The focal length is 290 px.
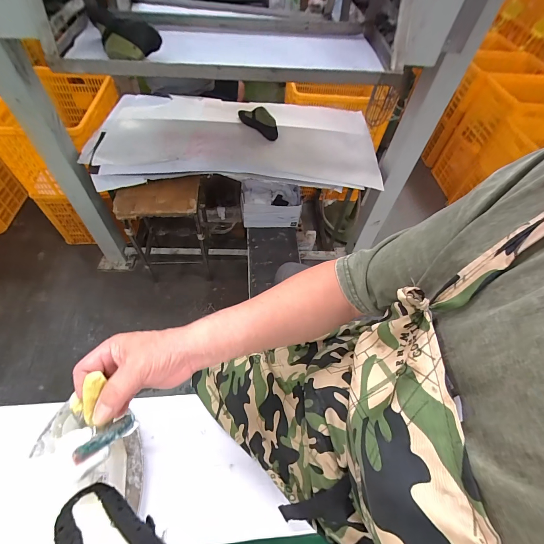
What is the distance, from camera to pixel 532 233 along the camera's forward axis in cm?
20.0

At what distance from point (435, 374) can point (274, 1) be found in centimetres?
212.4

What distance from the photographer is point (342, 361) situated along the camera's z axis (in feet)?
1.504

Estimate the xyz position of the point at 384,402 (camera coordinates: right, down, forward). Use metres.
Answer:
(0.099, 0.114, 0.251)

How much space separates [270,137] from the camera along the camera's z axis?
48.70 inches

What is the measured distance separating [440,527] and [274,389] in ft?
1.160

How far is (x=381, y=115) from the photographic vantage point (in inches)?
52.50

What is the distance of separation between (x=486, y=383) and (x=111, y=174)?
1.319 m

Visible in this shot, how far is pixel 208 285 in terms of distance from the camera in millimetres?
1636

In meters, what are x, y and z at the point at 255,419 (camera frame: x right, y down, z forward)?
(-0.030, 0.261, 0.507)

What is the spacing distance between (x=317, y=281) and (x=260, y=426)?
0.289 m

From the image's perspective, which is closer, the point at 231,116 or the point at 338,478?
the point at 338,478

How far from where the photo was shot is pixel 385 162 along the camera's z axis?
4.155 feet

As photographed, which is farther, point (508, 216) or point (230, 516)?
point (230, 516)

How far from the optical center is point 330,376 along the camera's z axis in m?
0.451

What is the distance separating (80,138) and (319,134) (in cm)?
109.7

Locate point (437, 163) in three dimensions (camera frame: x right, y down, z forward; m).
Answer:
(1.315, -0.860, 2.275)

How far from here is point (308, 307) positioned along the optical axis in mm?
385

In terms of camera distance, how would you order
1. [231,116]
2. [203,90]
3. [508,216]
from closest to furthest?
1. [508,216]
2. [231,116]
3. [203,90]

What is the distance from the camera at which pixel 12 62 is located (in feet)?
2.973

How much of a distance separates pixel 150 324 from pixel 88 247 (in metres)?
0.683

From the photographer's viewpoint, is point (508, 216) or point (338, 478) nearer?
point (508, 216)

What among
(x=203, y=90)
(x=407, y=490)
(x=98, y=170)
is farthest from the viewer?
(x=203, y=90)
